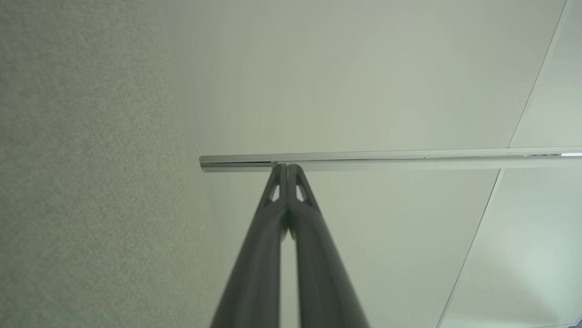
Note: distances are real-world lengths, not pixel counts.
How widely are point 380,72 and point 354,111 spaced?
0.417ft

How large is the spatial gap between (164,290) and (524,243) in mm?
1156

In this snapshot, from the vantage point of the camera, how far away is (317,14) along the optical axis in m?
0.557

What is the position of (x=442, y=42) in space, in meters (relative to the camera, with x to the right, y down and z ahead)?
(0.409, -0.328, 0.591)

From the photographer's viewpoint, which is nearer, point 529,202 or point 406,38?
point 406,38

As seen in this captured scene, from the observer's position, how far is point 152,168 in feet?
0.864

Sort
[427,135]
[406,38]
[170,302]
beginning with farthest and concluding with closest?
1. [427,135]
2. [406,38]
3. [170,302]

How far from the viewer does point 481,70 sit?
0.621 meters

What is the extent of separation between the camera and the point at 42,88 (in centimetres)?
14.2

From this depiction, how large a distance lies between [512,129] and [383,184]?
1.419 ft

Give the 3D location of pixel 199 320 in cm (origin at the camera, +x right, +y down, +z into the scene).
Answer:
(-14.8, 25.4, 38.2)

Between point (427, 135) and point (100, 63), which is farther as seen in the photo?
point (427, 135)

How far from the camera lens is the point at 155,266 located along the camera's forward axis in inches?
10.30

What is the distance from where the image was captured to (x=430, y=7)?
0.552 meters

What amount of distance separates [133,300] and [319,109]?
0.593m

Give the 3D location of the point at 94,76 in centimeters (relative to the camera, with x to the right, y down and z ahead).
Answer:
(-16.3, -7.2, 18.4)

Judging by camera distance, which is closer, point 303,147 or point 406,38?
point 406,38

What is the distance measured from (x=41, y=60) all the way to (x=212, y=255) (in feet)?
1.318

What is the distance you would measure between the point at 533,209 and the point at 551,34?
0.558 m

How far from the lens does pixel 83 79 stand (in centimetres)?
17.4

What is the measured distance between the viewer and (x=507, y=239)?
0.816m

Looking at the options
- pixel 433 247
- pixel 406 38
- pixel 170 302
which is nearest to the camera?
pixel 170 302

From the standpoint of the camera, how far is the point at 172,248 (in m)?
0.301
